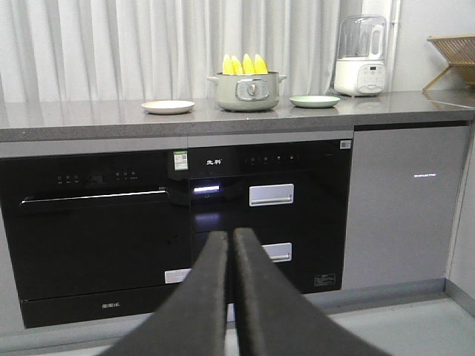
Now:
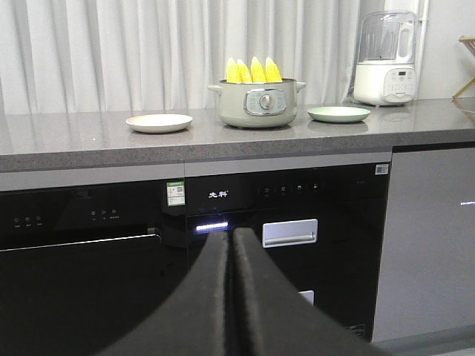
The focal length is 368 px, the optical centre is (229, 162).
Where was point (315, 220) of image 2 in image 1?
[292, 185]
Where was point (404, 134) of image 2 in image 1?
[363, 116]
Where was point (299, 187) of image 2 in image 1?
[278, 157]
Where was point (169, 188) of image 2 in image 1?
[175, 156]
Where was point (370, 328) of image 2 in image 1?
[340, 277]
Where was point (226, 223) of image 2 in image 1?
[219, 186]
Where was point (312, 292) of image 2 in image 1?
[290, 244]
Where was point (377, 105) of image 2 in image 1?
[353, 96]
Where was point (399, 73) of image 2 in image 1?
[371, 68]
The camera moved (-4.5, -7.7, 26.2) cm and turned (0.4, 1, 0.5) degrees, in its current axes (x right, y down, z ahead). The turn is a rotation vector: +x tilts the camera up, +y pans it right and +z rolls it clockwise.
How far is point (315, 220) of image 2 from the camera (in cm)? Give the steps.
Same point in image 1: (292, 185)
Lens distortion: small
With the camera's turn undone = (292, 185) rotated by (-0.4, -1, -0.5) degrees = (286, 187)
Parallax in y = 187 - 220 = -33 px
Pixels from centre = 187 - 162 = 25 px
Depth = (focal length * move down - pixels from centre * move ahead) / parallax = (368 * (-7.7) - 25 * 26.2) / (-33) = (-2833.6 - 655) / (-33) = -3488.6 / (-33) = 105.7 cm
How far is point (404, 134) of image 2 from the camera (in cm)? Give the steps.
Same point in image 1: (363, 116)
Lens distortion: small
With the camera's turn undone = (363, 116) rotated by (-0.4, -1, -0.5) degrees = (355, 118)
Parallax in x = 355 - 404 = -49 px
Pixels from centre = 355 - 229 = 126 px
Depth = (focal length * move right - pixels from centre * move ahead) / parallax = (368 * (-4.5) - 126 * 26.2) / (-49) = (-1656 - 3301.2) / (-49) = -4957.2 / (-49) = 101.2 cm
